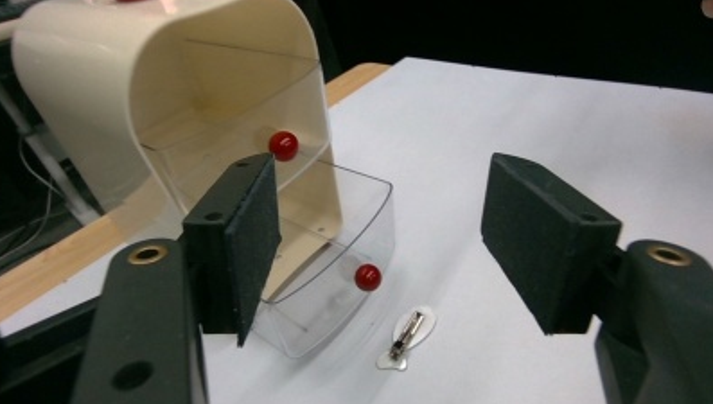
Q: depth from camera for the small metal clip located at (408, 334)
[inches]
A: 10.6
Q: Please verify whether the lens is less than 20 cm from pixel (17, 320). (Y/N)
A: N
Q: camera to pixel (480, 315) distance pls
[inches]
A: 11.0
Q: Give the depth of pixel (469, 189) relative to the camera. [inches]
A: 15.3
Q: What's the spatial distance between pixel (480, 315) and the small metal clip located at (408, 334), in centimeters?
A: 5.5
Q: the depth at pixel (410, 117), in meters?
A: 0.517
